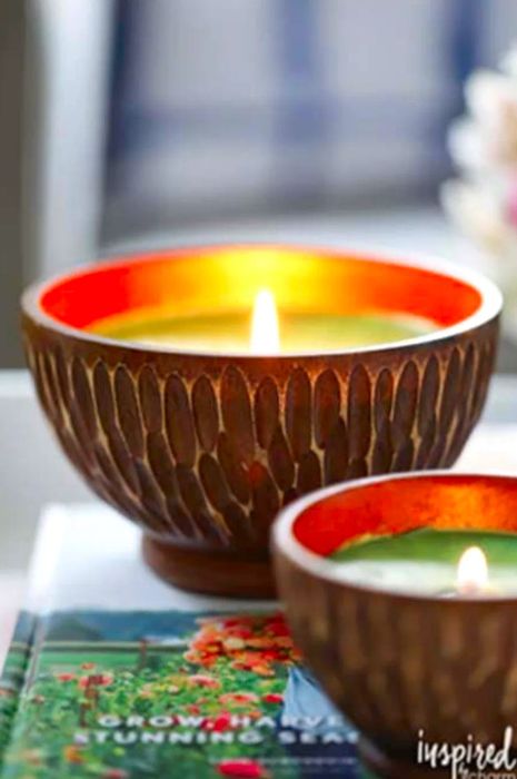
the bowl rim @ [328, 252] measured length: 0.14 metres
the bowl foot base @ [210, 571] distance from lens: 0.83 metres
